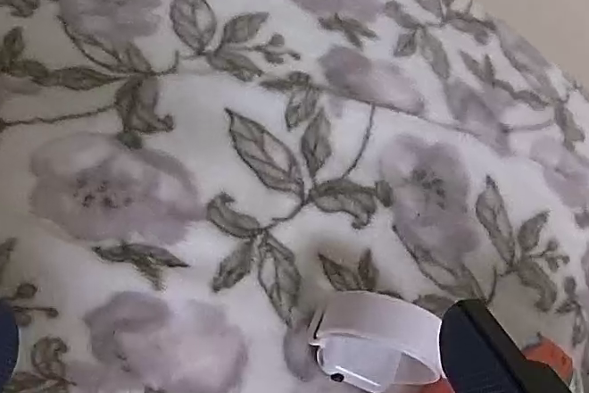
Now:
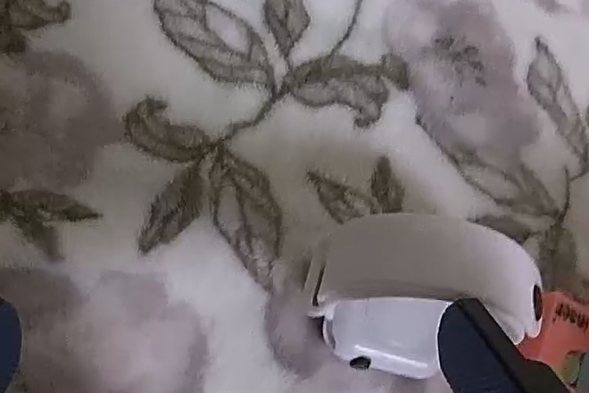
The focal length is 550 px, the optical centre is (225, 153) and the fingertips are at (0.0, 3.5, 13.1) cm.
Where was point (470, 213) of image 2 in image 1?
[421, 292]
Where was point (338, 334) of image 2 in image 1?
[326, 357]
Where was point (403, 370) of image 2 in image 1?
[365, 386]
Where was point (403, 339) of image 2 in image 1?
[366, 366]
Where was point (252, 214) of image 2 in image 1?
[282, 276]
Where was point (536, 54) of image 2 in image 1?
[486, 187]
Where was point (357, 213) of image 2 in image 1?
[347, 283]
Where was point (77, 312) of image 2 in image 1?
[168, 323]
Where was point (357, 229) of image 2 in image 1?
[345, 295]
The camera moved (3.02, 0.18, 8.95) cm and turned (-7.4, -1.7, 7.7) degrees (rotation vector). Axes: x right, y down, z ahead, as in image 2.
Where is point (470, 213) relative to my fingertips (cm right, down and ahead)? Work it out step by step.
Match in image 1: (421, 292)
Lens distortion: too large to triangulate
Depth ≈ 16.9 cm
Right of the camera ≈ 8.1 cm
Down from the camera ≈ 2.0 cm
Offset = (right, down, depth) − fingertips = (8.1, 2.0, 16.9) − (0.0, 3.5, 13.1) = (8.1, -1.5, 3.8) cm
If I closed now, would that point be between the fingertips? no
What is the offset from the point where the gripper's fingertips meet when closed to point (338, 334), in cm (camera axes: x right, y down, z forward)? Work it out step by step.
Match in image 1: (326, 357)
Lens distortion: too large to triangulate
Depth ≈ 13.9 cm
Right of the camera ≈ 3.0 cm
Down from the camera ≈ 4.8 cm
Offset = (right, down, depth) − fingertips = (3.0, 4.8, 13.9) − (0.0, 3.5, 13.1) = (3.0, 1.3, 0.8) cm
If I closed now, would that point be between the fingertips? maybe
